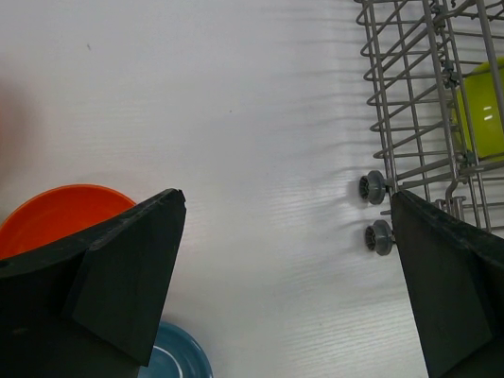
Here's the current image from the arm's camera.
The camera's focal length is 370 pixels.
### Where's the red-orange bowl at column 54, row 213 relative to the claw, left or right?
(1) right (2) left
2

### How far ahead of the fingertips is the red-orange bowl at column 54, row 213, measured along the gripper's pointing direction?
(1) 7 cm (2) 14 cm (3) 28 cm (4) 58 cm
1

